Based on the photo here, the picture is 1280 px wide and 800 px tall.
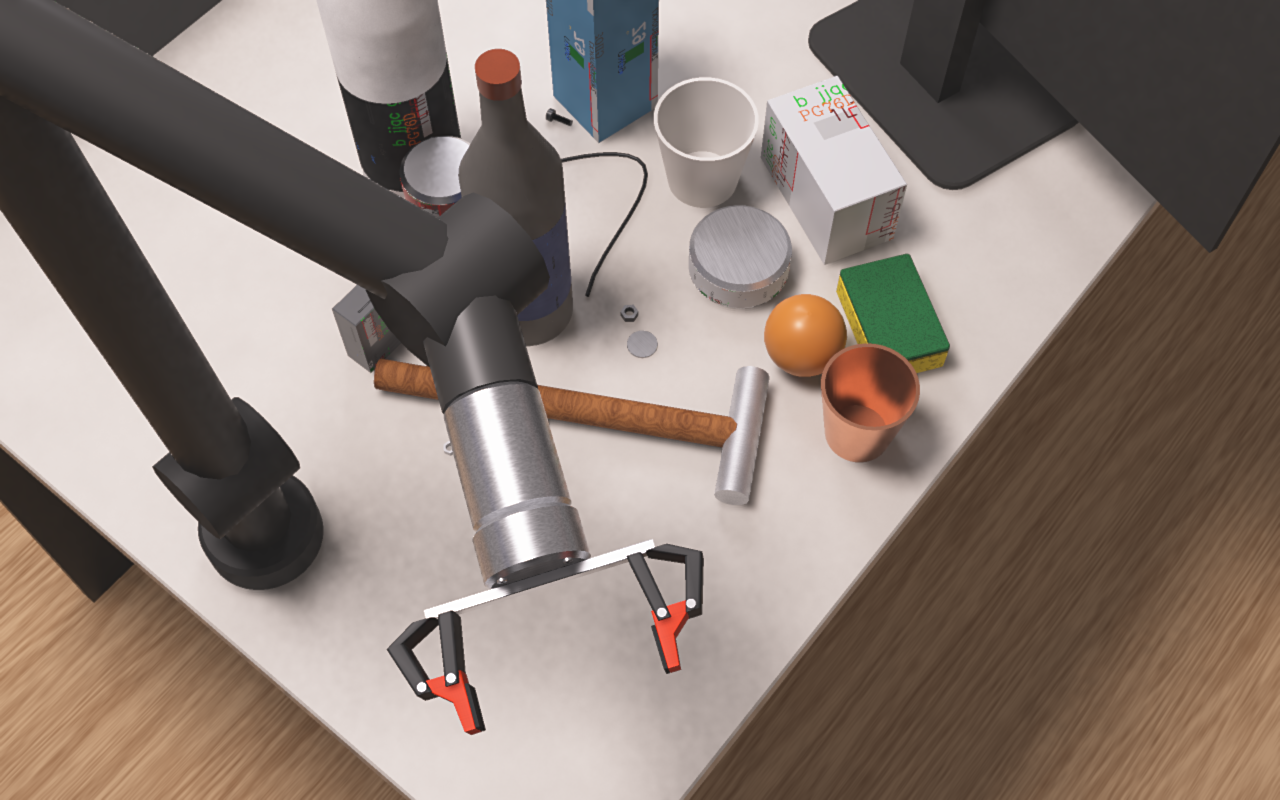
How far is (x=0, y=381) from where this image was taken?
1.224m

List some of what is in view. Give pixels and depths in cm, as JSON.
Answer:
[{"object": "cup", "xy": [866, 400], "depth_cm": 120.2}]

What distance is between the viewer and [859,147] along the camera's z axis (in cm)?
123.6

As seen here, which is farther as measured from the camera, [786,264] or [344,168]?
[786,264]

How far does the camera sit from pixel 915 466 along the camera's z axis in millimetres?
1188

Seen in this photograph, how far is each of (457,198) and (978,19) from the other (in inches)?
18.42

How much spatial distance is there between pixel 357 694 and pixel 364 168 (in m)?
0.441

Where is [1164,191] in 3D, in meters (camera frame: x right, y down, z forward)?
(0.408, -0.162, 1.175)

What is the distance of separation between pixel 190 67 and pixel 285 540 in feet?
1.656

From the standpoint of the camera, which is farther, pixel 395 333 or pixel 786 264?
pixel 786 264

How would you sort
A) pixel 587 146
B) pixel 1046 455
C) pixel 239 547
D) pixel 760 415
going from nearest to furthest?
pixel 239 547, pixel 760 415, pixel 587 146, pixel 1046 455

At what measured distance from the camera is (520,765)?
107.6 cm

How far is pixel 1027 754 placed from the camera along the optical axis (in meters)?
1.765

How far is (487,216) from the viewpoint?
79.9 cm

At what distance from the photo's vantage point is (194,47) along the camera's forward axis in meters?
1.390

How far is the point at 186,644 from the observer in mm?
1829

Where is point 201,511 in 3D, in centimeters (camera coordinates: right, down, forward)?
(-29.3, 7.5, 101.0)

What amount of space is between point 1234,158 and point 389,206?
0.642 metres
